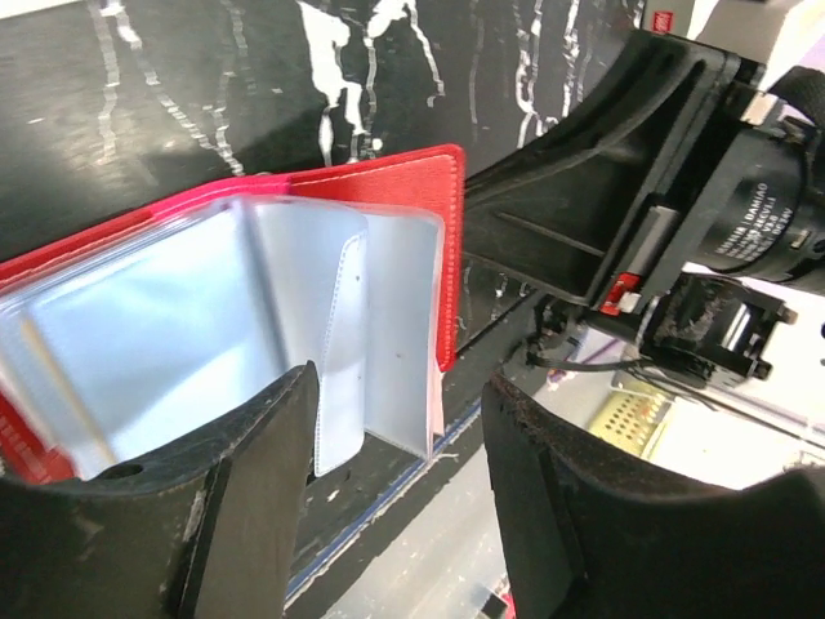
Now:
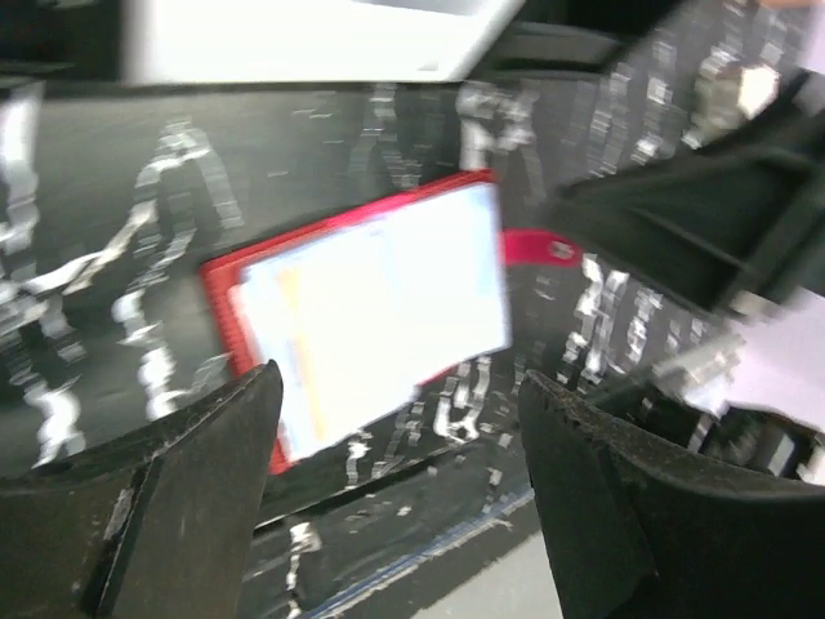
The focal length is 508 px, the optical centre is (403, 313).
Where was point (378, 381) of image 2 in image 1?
hidden
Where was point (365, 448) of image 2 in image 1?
hidden
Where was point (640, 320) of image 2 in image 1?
hidden
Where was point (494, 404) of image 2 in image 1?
hidden
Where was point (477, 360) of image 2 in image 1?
hidden
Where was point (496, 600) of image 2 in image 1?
[453, 507]
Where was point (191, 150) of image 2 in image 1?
out of view
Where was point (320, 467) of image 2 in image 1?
hidden
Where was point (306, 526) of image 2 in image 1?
hidden
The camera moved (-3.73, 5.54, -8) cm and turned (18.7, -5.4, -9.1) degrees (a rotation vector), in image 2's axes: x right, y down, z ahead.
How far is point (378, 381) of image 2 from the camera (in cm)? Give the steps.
Same point in image 1: hidden, so can't triangulate
Depth ≈ 25.2 cm
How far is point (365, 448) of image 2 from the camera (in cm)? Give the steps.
Same point in image 1: hidden, so can't triangulate
Depth ≈ 27.1 cm
